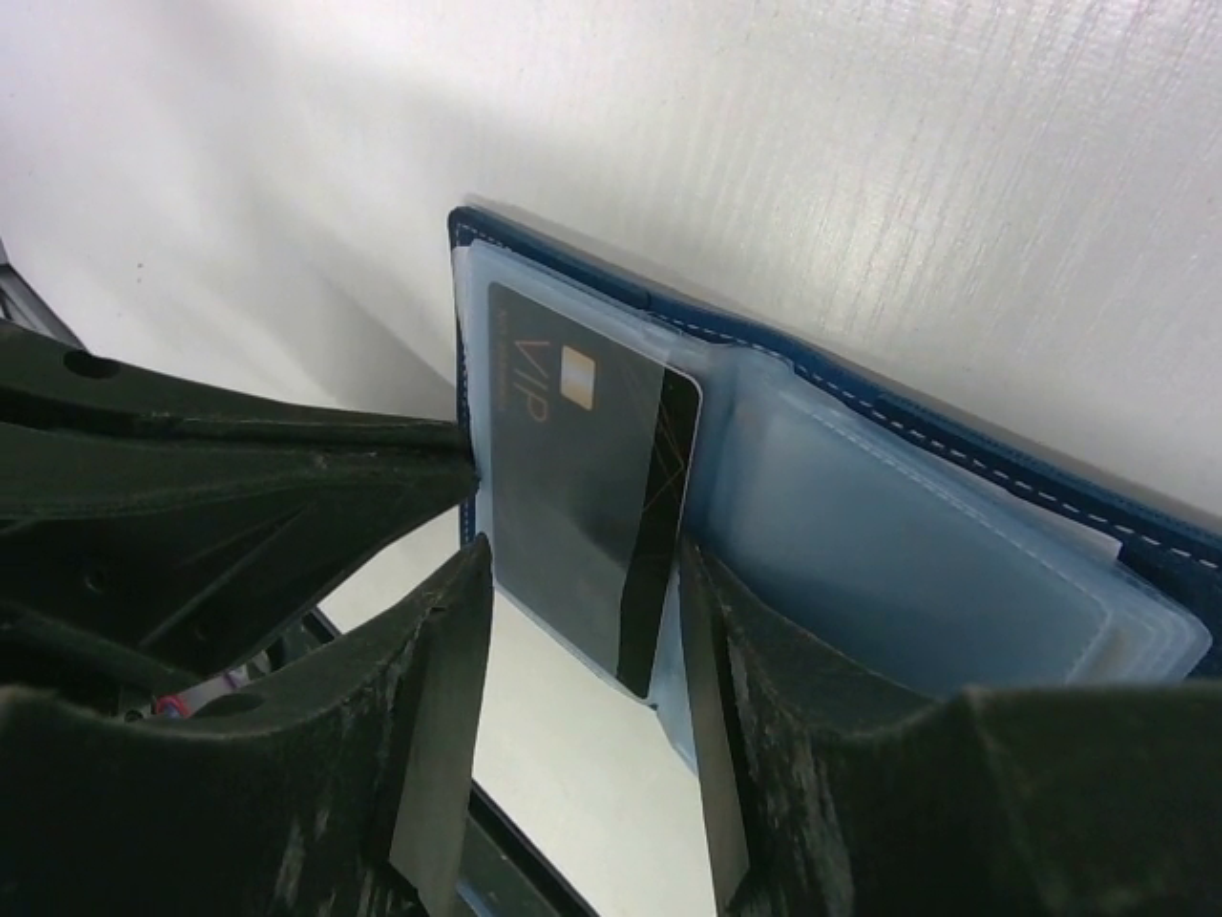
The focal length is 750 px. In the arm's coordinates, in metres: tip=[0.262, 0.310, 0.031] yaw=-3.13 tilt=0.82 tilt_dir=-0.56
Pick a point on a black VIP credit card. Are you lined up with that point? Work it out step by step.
Black VIP credit card: pixel (596, 419)
Going straight down, the gripper lands at: (619, 540)
Gap right in the image: about -0.005 m
Gap up in the image: about 0.026 m
Image right, in the arm's axes = (cos(yaw), sin(yaw)) = (cos(-3.13), sin(-3.13)) = (-1.000, -0.012)
Image up, in the arm's axes = (-sin(yaw), cos(yaw)) = (0.012, -1.000)
Move = gap right * image right + gap up * image up = -0.005 * (-1.000, -0.012) + 0.026 * (0.012, -1.000) = (0.005, -0.026) m
Goal = tip + move = (0.262, 0.310) + (0.005, -0.026) = (0.267, 0.284) m
Distance to move = sqrt(0.005^2 + (-0.026)^2) = 0.026 m
Lined up (within 0.02 m)? 0.026 >= 0.02, so no
